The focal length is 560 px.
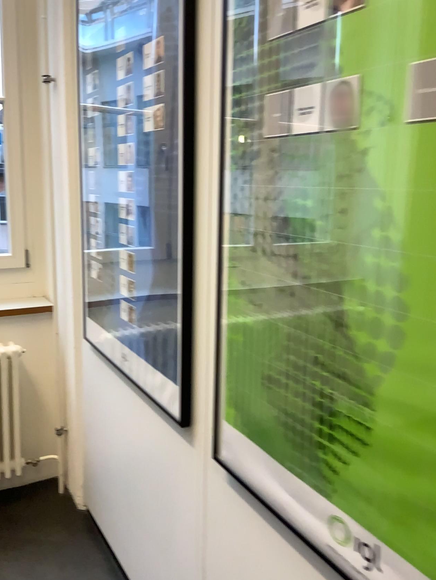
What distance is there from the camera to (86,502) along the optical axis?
2525mm

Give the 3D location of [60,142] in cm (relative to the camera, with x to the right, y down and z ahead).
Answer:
(-60, -56, 210)

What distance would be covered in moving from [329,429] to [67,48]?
5.87 ft

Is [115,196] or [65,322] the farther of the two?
[65,322]

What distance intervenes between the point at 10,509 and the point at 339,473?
6.84ft

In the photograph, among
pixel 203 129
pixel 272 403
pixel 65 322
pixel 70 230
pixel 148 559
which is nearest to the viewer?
pixel 272 403

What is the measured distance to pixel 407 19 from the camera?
0.71m

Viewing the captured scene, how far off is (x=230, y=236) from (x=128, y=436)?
105 cm

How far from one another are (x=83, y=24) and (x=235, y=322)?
1.32 metres

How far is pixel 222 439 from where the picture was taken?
4.30ft

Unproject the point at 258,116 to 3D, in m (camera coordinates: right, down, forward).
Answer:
(0.08, -0.33, 1.04)

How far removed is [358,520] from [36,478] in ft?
7.27

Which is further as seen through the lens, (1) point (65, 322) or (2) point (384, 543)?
(1) point (65, 322)

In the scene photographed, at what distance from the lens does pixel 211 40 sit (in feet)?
3.92

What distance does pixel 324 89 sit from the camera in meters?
0.86

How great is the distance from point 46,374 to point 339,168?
217cm

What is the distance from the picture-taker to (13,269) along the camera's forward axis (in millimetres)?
2703

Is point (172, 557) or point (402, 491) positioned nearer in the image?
point (402, 491)

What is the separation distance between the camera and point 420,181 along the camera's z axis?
0.72m

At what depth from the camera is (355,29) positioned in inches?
31.3

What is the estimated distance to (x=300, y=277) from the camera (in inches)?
37.8

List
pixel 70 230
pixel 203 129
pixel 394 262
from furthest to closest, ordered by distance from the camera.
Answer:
pixel 70 230
pixel 203 129
pixel 394 262

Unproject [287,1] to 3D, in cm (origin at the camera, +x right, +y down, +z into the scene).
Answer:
(12, -49, 93)
